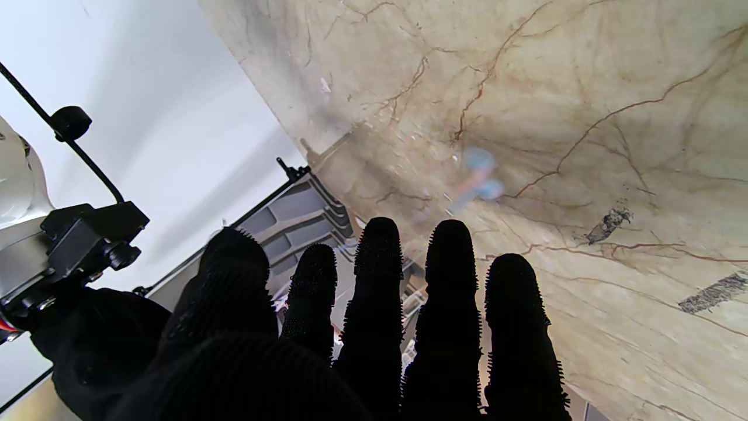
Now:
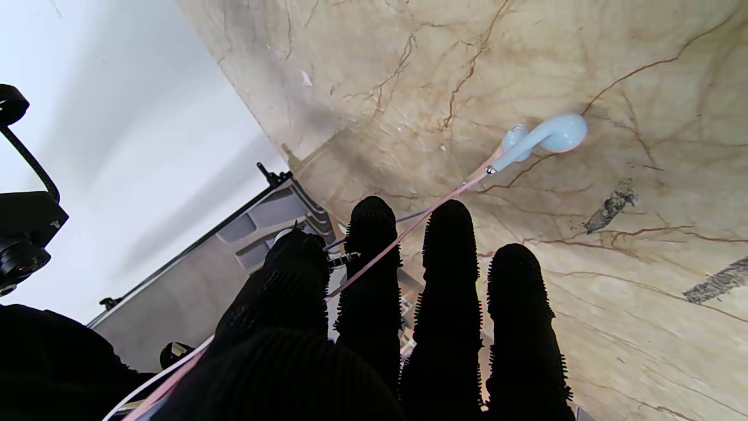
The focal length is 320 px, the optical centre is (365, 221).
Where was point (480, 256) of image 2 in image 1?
[491, 257]
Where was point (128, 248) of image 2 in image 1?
[156, 239]
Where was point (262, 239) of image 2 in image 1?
[282, 232]
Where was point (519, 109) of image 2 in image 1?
[524, 130]
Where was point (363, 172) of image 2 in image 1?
[379, 172]
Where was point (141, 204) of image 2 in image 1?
[167, 197]
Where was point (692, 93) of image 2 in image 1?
[677, 130]
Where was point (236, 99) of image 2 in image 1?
[255, 93]
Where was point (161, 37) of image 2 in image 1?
[183, 34]
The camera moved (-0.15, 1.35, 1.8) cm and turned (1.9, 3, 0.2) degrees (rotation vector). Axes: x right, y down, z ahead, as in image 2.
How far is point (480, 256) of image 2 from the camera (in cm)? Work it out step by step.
In image 1: (491, 257)
Lens distortion: small
Without the rotation = (491, 257) rotated by (-1.9, -3, -0.2) degrees = (473, 267)
Shift in y = 267 - 256 = 11 px
Pixels from centre = 267 - 221 = 46 px
Depth = (focal length * move down - pixels from centre * move ahead) / shift = (320 * 1.35 - 46 * 1.8) / 11 = (432 - 82.8) / 11 = 349.2 / 11 = 31.7 cm
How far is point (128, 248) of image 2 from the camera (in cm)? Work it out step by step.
In image 1: (156, 239)
Lens distortion: small
Without the rotation = (156, 239) rotated by (-1.9, -3, -0.2) degrees = (131, 251)
Shift in x = 131 - 128 = 3 px, too small to triangulate
Depth: about 147.1 cm
